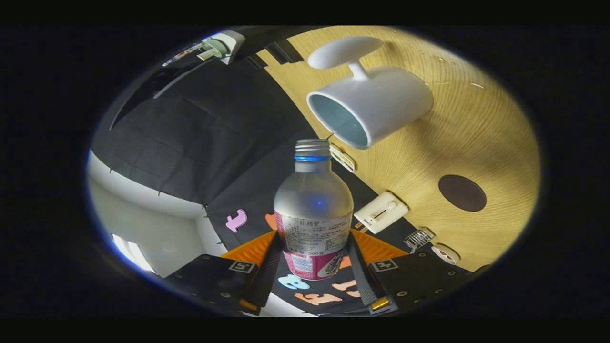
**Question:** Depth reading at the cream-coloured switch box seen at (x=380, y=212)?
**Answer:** 48.0cm

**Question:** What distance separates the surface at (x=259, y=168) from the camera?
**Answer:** 111.0cm

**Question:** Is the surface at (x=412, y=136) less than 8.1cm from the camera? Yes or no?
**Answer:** no

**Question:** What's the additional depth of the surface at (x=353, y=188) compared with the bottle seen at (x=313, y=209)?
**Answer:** 77.4cm

